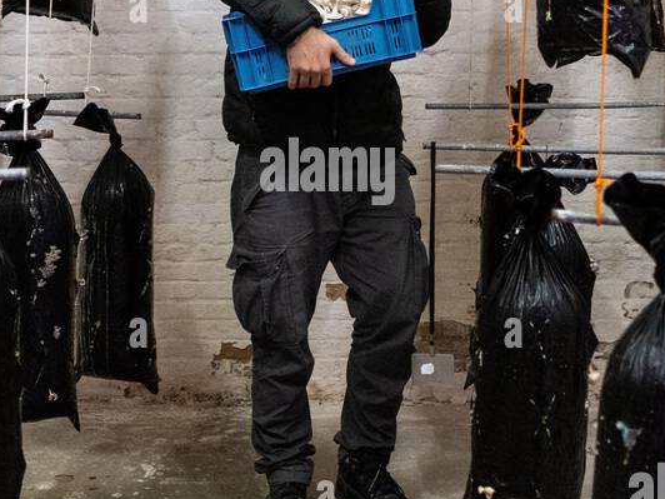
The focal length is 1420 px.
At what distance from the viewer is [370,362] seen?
3723 millimetres

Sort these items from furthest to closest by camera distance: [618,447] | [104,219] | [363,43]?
[104,219] > [363,43] > [618,447]

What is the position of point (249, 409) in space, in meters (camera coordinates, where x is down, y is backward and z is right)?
(0.55, -4.90, -0.29)

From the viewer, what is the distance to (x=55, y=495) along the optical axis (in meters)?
3.98

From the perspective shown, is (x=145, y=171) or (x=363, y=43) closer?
(x=363, y=43)

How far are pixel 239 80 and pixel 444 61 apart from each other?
1.56 meters

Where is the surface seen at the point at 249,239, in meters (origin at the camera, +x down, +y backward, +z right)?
(-0.03, -3.62, -0.21)

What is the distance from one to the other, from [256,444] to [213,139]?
1.39m

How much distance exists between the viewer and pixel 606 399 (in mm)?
2200

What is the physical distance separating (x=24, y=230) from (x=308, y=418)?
0.89 meters

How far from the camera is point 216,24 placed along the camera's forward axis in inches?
186

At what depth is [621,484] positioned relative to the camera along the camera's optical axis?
7.08ft

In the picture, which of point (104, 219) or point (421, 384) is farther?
point (421, 384)

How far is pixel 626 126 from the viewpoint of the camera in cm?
485

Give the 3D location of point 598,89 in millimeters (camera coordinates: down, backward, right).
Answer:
(-531, -4711, 881)

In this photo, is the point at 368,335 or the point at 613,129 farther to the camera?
the point at 613,129

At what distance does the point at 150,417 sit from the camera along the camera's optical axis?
4756 mm

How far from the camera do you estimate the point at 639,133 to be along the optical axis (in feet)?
16.0

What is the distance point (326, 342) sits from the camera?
16.2 feet

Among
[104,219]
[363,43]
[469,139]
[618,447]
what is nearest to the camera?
[618,447]

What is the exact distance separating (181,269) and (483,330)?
222cm

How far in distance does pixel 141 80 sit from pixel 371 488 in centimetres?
172

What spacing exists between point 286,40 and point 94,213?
1073mm
